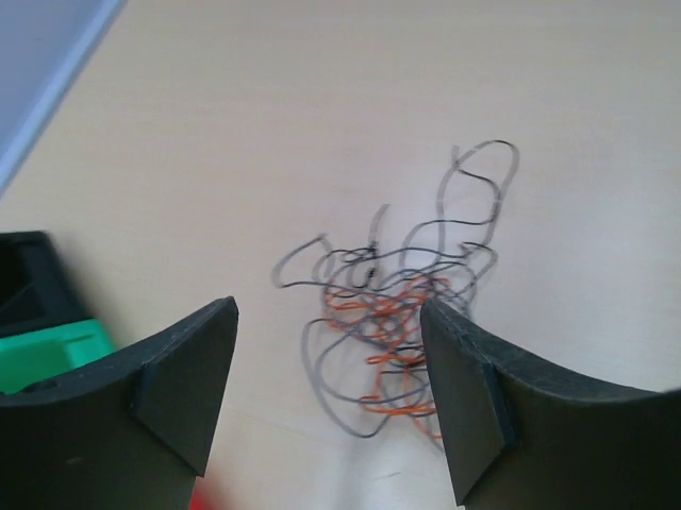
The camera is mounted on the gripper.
distance point x=15, y=183 and point x=272, y=281
Use centimeters. Tell me briefly.
Looks like 35.9 centimetres.
How far is point x=29, y=266 from me, looking through this camera in centimeters? Answer in a sentence.
I'd estimate 35.6 centimetres.
What is the true 3D distance from point x=335, y=188 to point x=243, y=158 in centimeters? Answer in a sentence.
That's roughly 10.6 centimetres.
Along the viewing direction, how far away is point x=272, y=281 in centimeters? Answer in a sentence.
It's roughly 35.0 centimetres from the lens.
what's the real distance point x=29, y=266 to point x=265, y=351
Use centimeters. Answer in a sentence.
It's about 22.2 centimetres.
What distance is point x=335, y=188 from the camera at in centimeters? Tell me briefly.
Somewhere near 37.1 centimetres.
What distance separates point x=519, y=103 from the camera in centimeters? Tell me briefly.
Around 36.1 centimetres.
